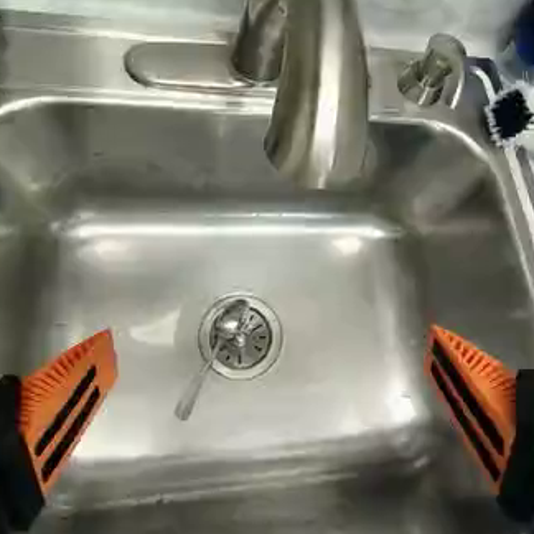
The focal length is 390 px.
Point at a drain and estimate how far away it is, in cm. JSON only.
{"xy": [246, 355], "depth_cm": 53.3}
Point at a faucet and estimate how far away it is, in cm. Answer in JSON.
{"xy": [297, 40], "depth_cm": 18.0}
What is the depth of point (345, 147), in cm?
18.2
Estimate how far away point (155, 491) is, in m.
0.43
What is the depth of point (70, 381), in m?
0.14
